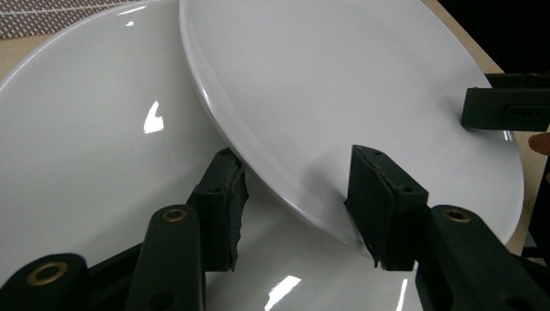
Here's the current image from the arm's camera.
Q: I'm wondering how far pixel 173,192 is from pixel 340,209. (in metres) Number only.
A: 0.060
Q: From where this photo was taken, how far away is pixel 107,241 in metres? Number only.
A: 0.086
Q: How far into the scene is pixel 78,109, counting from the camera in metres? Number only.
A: 0.100
